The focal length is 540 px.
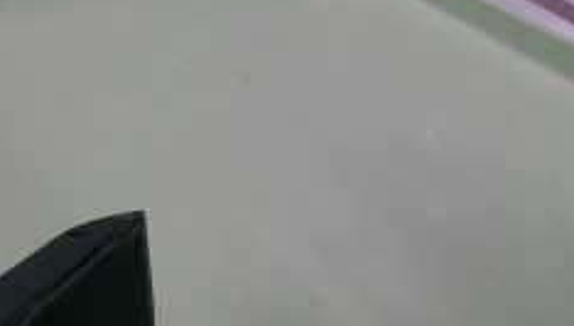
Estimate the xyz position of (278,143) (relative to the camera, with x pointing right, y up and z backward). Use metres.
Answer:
(-0.002, 0.007, -0.191)

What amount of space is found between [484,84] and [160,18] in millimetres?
152

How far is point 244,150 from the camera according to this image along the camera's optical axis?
0.193 metres

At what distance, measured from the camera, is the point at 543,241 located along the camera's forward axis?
0.145 meters

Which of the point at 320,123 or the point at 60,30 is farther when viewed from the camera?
the point at 60,30

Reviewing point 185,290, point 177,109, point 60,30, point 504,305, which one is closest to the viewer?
point 504,305

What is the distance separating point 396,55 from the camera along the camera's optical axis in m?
0.211

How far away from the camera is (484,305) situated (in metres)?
0.136

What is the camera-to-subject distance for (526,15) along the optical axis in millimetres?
195

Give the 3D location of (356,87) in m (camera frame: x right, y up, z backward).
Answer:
(0.027, 0.029, -0.203)

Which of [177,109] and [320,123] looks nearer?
[320,123]

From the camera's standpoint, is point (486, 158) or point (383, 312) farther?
point (486, 158)

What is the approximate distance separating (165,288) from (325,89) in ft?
0.305

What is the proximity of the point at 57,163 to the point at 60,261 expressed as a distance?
0.479 ft

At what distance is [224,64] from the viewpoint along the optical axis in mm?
228

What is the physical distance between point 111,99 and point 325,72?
8.7 cm

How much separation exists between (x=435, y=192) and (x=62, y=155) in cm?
13.7

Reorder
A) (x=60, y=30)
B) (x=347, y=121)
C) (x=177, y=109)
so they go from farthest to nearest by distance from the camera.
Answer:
(x=60, y=30)
(x=177, y=109)
(x=347, y=121)

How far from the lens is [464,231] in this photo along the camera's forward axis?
15.2 centimetres

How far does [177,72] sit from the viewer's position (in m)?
0.231

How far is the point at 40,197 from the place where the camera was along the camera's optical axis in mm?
198

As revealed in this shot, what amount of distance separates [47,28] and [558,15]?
23.3 cm

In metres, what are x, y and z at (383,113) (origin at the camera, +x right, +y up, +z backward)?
(0.035, 0.018, -0.191)
